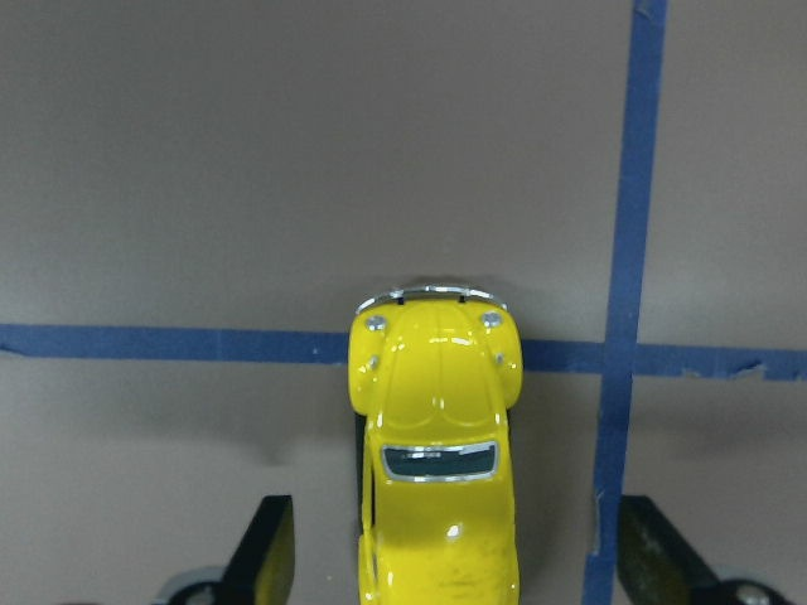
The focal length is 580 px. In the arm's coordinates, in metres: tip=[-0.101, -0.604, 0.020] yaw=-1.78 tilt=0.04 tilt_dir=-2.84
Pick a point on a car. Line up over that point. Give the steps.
Car: at (435, 366)
Spot straight below the gripper: (451, 513)
Error right in the image ~ -0.005 m
Error up in the image ~ 0.043 m
Image right, in the arm's axes = (cos(yaw), sin(yaw)) = (cos(-1.78), sin(-1.78)) = (-0.208, -0.978)
Image up, in the arm's axes = (-sin(yaw), cos(yaw)) = (0.978, -0.208)
Move = error right * image right + error up * image up = -0.005 * (-0.208, -0.978) + 0.043 * (0.978, -0.208) = (0.043, -0.004) m
Target = tip + move = (-0.101, -0.604) + (0.043, -0.004) = (-0.058, -0.608) m
Distance to move = sqrt(0.043**2 + (-0.004)**2) = 0.043 m
Already lined up (within 0.02 m)? 0.043 >= 0.02, so no
